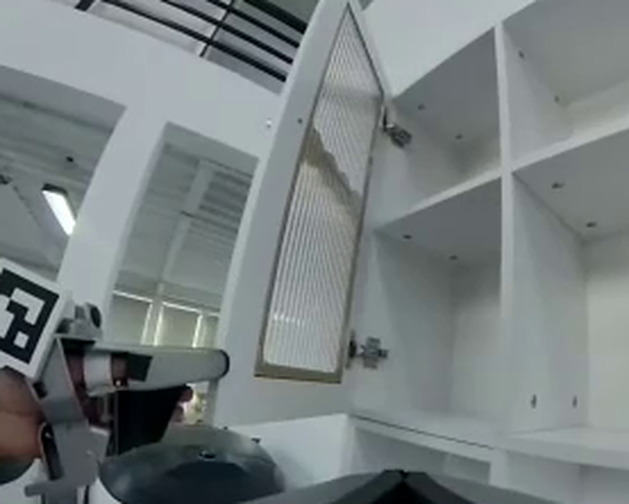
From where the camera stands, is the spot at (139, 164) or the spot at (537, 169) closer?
the spot at (537, 169)
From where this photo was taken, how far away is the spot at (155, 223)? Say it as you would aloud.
two hundred eighty-eight centimetres
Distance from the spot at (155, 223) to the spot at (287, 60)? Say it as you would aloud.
one hundred sixty-three centimetres
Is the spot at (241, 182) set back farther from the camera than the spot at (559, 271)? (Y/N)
Y
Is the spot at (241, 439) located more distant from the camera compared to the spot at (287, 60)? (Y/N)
N
